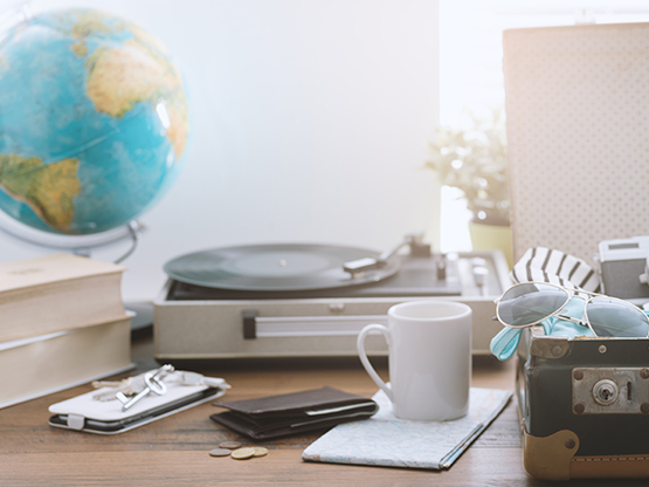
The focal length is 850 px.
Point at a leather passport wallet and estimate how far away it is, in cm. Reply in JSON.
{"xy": [294, 412], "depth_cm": 75.6}
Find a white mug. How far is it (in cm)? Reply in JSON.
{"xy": [426, 358], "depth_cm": 75.8}
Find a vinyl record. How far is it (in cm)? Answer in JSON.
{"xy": [276, 267], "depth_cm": 100.7}
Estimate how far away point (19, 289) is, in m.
0.83
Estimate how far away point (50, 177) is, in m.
1.01
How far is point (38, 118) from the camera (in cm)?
98.5
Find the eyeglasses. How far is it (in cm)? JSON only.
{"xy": [556, 301], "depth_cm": 69.5}
